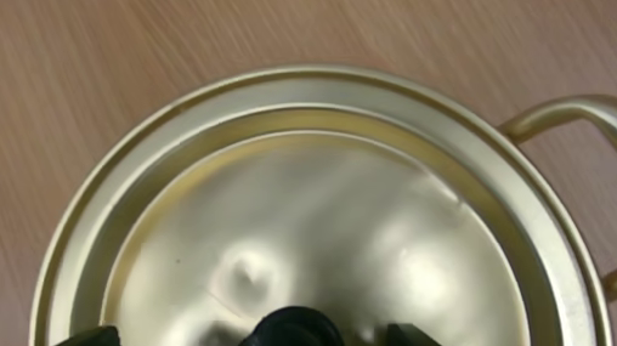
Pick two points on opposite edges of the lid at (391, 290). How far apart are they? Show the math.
Real size ≈ 17.4 cm
Edge pixels: (38, 290), (598, 290)
Size in pixels = 598 - 38 = 560 px
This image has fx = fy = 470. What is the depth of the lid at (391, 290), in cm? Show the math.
Depth = focal length · real size / size in pixels = 470 · 17.4 / 560 = 14.6 cm
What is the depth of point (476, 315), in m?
0.145
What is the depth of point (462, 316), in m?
0.147
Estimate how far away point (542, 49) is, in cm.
20.2
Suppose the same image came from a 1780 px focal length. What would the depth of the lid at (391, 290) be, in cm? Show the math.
Depth = focal length · real size / size in pixels = 1780 · 17.4 / 560 = 55.3 cm
